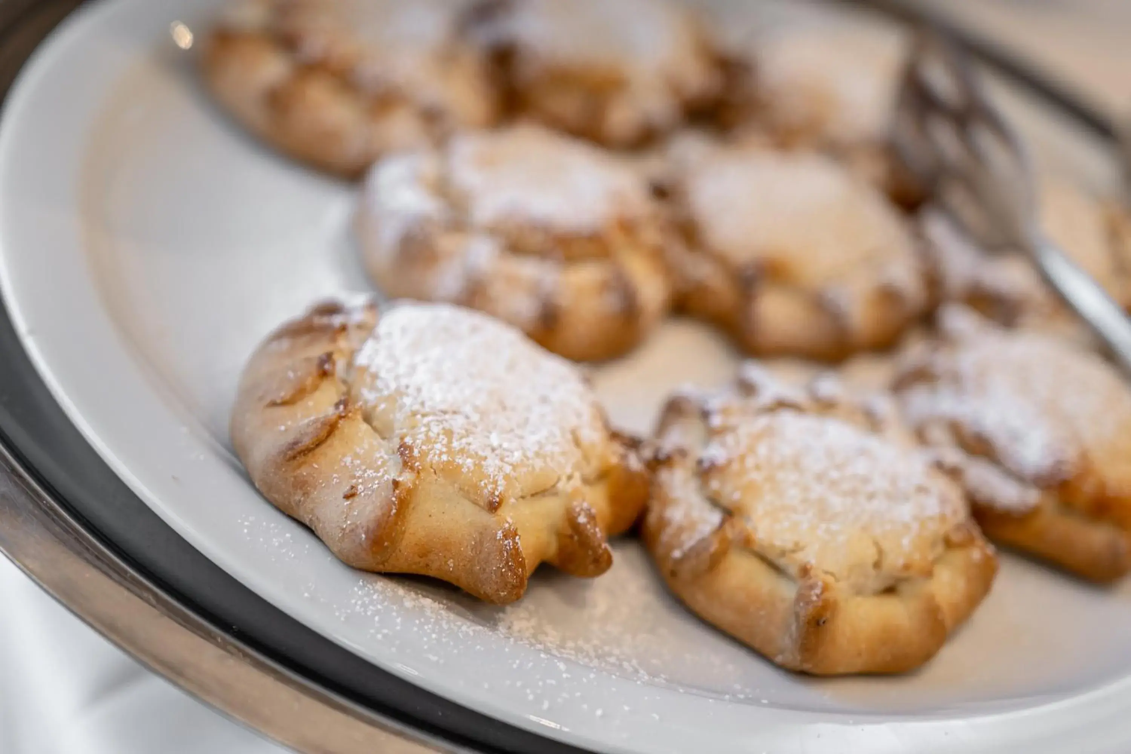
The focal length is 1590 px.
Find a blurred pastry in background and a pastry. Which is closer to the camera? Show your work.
Blurred pastry in background: at (523, 238), depth ≈ 36.5 cm
Pastry: at (436, 445), depth ≈ 29.6 cm
Comparison: 29.6 < 36.5
Answer: pastry
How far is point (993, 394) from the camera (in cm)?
36.1
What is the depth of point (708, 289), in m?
0.389
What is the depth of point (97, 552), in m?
0.274
